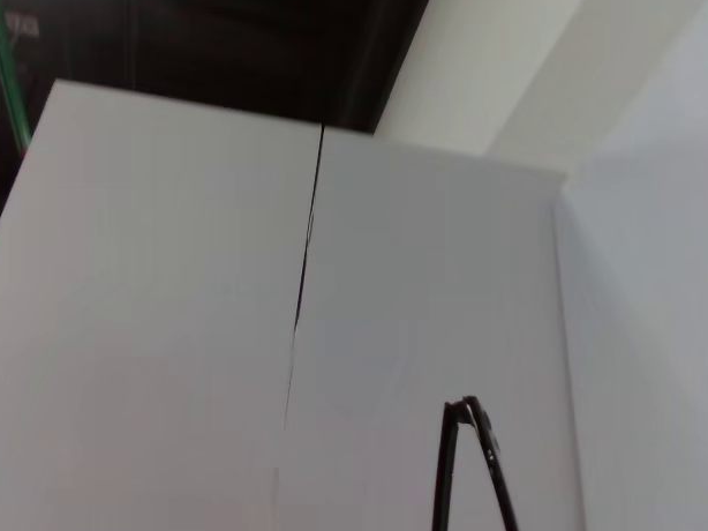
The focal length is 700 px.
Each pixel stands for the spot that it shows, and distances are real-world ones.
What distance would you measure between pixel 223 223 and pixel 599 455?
559 millimetres

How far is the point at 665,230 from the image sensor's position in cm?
81.9

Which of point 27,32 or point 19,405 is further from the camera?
point 27,32

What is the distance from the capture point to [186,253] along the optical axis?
0.915 metres

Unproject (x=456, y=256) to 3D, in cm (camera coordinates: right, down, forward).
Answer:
(14.7, -1.2, 100.4)

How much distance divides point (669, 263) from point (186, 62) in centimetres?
435.6

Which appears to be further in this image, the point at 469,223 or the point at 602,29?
the point at 602,29

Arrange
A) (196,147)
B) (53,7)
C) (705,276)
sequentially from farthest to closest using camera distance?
(53,7) > (196,147) > (705,276)

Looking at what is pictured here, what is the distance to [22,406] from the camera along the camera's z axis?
2.549 ft

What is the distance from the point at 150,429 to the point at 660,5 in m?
1.517

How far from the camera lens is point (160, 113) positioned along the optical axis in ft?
3.411

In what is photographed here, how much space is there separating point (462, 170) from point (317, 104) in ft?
13.262

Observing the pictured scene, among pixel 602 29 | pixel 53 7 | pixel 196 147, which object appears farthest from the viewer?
pixel 53 7

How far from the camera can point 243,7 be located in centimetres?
442.5

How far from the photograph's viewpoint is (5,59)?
4278mm

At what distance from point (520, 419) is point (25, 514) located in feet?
1.885

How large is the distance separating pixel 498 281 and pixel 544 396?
0.580 ft

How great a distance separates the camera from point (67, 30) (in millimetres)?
4482

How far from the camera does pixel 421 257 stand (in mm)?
991

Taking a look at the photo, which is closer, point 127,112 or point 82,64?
point 127,112

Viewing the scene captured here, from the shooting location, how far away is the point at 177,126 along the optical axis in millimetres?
1029

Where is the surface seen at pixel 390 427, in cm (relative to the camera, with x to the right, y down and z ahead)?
(4.4, 19.8, 85.2)

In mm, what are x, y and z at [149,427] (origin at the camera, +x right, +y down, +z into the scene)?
(-231, 183, 795)
